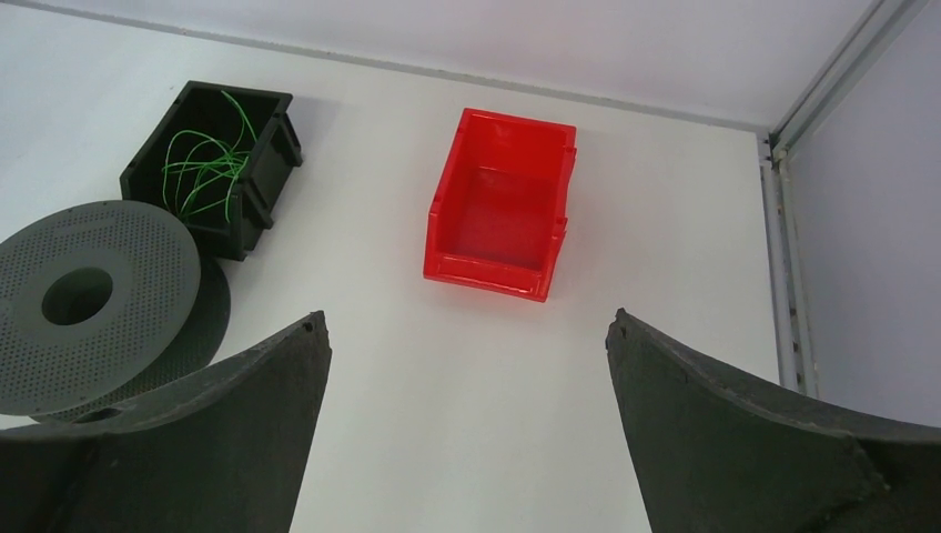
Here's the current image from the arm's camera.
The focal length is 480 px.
Test item: indicate whether the red bin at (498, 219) is located left or right of the gripper. Reply in plain English.
Answer: The lateral correction needed for the red bin is to the right.
how far forward along the gripper's axis is the red bin relative to the finger tips
No need to be exact. Reply in plain English.
Answer: The approach-axis offset between the TCP and the red bin is 29 centimeters.
What direction, left or right, puts the gripper in line with the black perforated spool at (99, 265)? Reply in plain English.
Answer: To line up with the black perforated spool at (99, 265), the gripper must shift left.
What is the forward (approach-axis) distance from the jaw tips to the black perforated spool at (99, 265)? No need to be exact. Reply in plain English.
Answer: The gripper's remaining advance to be level with the black perforated spool at (99, 265) is 18 centimeters.
